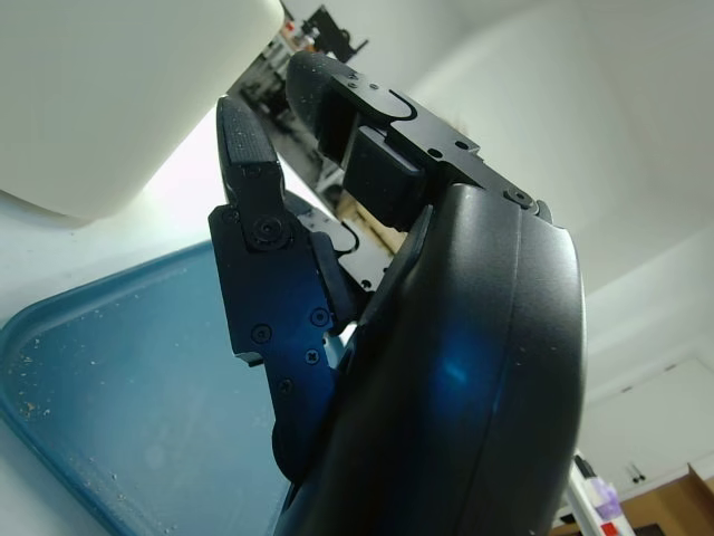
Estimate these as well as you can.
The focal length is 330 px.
In terms of depth, which comes first from the camera: pixel (474, 342) or the tray at (100, 379)?
Pixel (474, 342).
Measured from the camera, is pixel (567, 137) farther than pixel (22, 364)? (yes/no)
Yes.
Distance between the tray at (100, 379) and pixel (102, 32) please
A rough figure will do.
6 in.
At what distance from the camera does pixel (162, 58) appear? A rough figure will do.
6 in.
How far off is pixel (145, 26) from whoever took this picture? A rough figure will do.
5 in.
